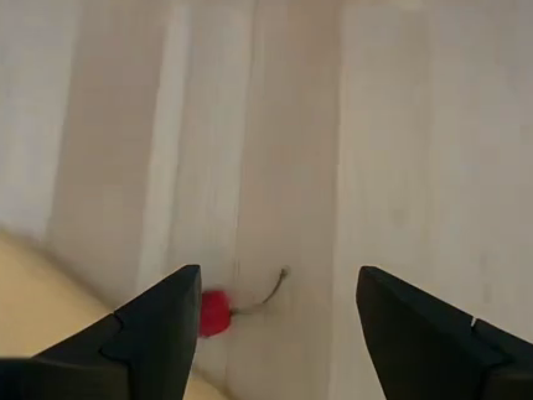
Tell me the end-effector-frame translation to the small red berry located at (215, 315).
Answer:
0.024 m to the left, then 0.052 m down, then 0.061 m forward
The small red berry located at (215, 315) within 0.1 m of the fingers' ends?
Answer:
yes
